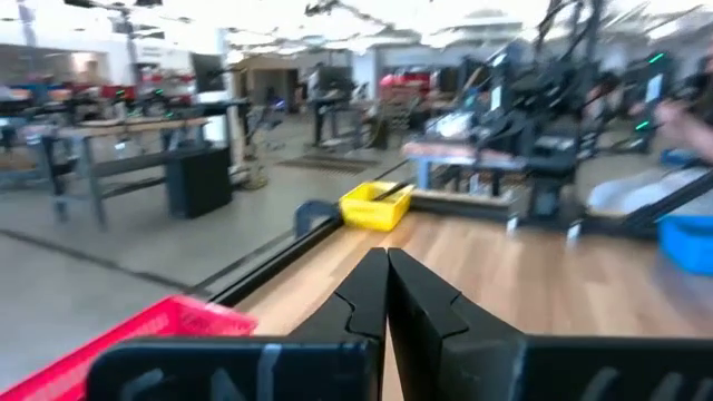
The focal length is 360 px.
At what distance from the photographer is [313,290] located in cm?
48.9

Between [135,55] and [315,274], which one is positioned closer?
[315,274]

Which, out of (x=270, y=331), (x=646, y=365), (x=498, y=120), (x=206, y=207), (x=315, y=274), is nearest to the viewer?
(x=646, y=365)

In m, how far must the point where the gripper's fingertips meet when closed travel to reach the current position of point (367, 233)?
0.577

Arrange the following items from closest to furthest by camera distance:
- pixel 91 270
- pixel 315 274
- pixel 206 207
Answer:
pixel 315 274 < pixel 91 270 < pixel 206 207

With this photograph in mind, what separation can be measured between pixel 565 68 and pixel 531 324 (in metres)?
0.432

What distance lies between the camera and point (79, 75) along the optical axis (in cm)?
353.9

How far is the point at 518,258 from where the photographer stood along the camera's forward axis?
0.573 meters

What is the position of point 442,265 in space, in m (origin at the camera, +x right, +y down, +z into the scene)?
(0.129, 0.095, 0.553)

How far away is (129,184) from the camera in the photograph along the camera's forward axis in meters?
3.295

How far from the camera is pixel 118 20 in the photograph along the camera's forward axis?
380.6cm

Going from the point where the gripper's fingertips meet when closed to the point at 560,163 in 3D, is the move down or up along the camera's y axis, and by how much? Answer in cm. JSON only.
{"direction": "up", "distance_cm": 9.1}

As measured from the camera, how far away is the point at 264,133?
546.3cm

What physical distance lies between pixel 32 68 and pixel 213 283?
9.505 feet

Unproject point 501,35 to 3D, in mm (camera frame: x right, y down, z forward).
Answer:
(1725, -2031, 4319)

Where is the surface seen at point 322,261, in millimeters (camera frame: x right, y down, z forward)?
(-57, 91, 571)

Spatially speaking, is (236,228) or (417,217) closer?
(417,217)

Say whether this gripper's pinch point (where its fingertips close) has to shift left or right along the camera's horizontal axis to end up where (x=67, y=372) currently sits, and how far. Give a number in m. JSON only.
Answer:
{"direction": "left", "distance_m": 0.239}

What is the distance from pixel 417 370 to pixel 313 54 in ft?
18.078

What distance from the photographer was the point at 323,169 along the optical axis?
193.34 inches

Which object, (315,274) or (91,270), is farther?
(91,270)

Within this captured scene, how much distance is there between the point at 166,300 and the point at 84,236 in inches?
127.35

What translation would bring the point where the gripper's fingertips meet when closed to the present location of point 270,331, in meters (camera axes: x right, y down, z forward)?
(-0.109, 0.124, 0.292)

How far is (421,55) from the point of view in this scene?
470.8 centimetres

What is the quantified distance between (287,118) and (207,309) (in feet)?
17.580

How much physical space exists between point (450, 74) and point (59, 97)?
4137mm

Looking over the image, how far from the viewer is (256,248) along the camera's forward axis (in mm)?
2644
